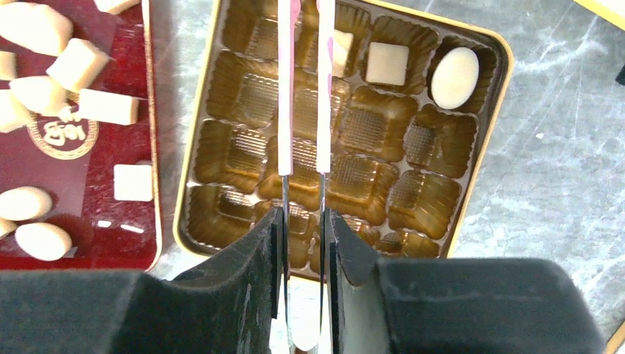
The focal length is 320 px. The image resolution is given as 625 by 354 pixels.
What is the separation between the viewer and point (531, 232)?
0.872 feet

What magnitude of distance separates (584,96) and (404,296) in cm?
30.4

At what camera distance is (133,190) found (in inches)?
9.46

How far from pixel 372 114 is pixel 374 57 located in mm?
41

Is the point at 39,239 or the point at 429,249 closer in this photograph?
the point at 429,249

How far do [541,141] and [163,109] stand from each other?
0.30 meters

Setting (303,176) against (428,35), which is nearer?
(428,35)

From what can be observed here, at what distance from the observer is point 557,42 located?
242 millimetres

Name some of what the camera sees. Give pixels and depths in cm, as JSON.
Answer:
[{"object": "dark red tray", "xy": [96, 244], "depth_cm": 26.5}, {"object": "gold tin", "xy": [184, 184], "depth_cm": 20.2}]

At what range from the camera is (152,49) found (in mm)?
239

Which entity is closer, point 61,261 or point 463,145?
point 463,145

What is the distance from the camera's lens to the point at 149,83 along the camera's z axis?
229 mm

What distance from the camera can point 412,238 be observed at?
0.22m

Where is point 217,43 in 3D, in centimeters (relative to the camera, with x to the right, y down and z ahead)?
(-6.1, -7.9, 19.1)

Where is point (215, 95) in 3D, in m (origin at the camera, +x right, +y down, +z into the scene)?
(-0.066, -0.052, 0.206)

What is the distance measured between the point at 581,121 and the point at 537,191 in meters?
0.06

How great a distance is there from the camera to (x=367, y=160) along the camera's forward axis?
24.3 cm

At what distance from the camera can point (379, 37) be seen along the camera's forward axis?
0.21 m
